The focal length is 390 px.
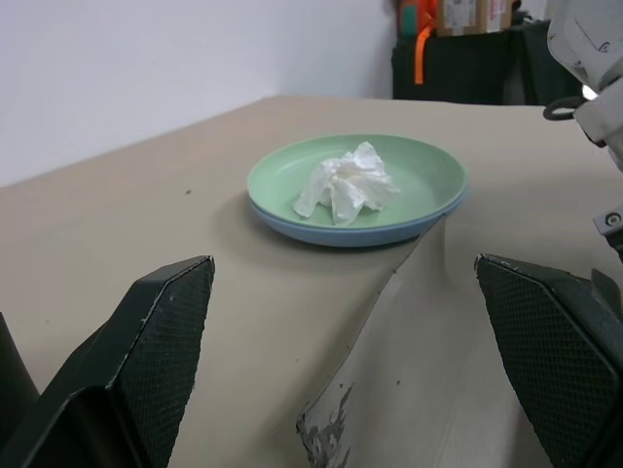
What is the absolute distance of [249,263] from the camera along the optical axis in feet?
0.889

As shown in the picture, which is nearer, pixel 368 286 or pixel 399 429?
pixel 399 429

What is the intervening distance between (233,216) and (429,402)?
0.235 meters

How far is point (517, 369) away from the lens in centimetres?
8.2

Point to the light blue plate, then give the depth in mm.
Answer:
[390,232], 258 mm

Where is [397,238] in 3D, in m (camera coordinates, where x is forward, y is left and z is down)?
(0.263, -0.059, 0.002)

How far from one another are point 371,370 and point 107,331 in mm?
122

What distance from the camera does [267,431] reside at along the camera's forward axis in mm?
156

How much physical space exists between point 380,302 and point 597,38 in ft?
0.496

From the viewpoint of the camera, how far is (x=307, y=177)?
37.4 cm

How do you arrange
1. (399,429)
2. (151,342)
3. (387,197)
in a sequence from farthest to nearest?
(387,197)
(399,429)
(151,342)

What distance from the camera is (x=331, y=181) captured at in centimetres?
32.2

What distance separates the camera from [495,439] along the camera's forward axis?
0.474 feet

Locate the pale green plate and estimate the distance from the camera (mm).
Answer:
(427,175), 347 mm

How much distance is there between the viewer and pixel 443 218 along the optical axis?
26.7 centimetres

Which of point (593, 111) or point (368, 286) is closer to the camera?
point (593, 111)

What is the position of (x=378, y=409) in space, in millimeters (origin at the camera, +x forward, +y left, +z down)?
(154, -27, 71)

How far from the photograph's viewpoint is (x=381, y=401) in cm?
15.7

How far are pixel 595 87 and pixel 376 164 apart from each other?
6.93 inches
